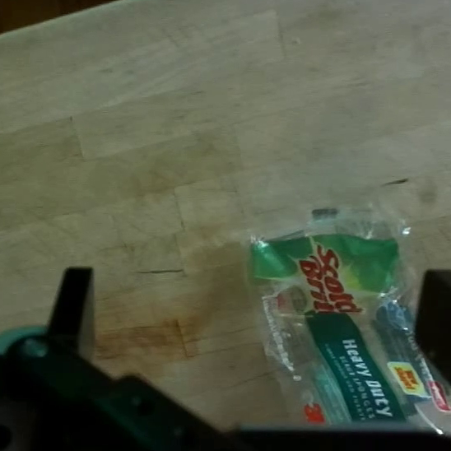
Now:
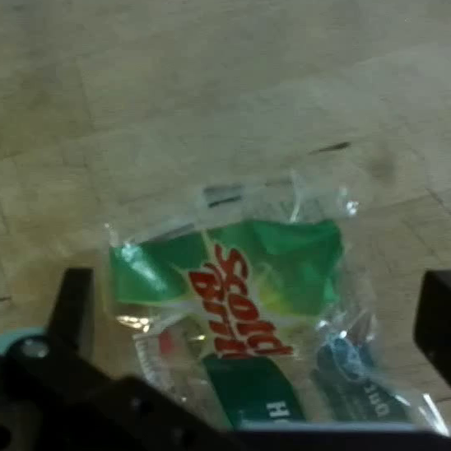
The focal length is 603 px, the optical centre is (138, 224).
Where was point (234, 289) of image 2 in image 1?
[329, 274]
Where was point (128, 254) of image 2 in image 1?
[262, 247]
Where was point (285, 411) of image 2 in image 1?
[354, 345]
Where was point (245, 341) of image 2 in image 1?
[333, 305]
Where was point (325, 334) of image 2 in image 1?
[383, 300]
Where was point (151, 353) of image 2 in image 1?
[271, 307]
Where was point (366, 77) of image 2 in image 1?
[422, 138]
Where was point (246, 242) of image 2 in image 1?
[338, 246]
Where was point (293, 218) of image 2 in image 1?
[369, 236]
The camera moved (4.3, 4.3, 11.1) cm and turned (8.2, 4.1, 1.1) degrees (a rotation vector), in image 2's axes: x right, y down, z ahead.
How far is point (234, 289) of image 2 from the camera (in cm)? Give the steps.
Same point in image 1: (329, 274)
Lens distortion: small
Without the rotation = (329, 274) rotated by (-8.2, -4.1, -1.1) degrees = (288, 357)
Parallax in y = 357 - 289 = 68 px
Pixels from centre = 357 - 224 = 133 px
Depth = (focal length · move down - pixels from centre · move ahead) / parallax = (603 · 4.3 - 133 · 11.1) / 68 = (2592.9 - 1476.3) / 68 = 1116.6 / 68 = 16.4 cm
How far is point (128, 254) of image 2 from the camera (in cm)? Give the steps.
Same point in image 1: (262, 247)
Lens distortion: small
Without the rotation = (262, 247) rotated by (-8.2, -4.1, -1.1) degrees = (220, 332)
Parallax in x = 220 - 128 = 92 px
Pixels from centre = 220 - 138 = 82 px
Depth = (focal length · move right - pixels from centre · move ahead) / parallax = (603 · 4.3 - 82 · 11.1) / 92 = (2592.9 - 910.2) / 92 = 1682.7 / 92 = 18.3 cm
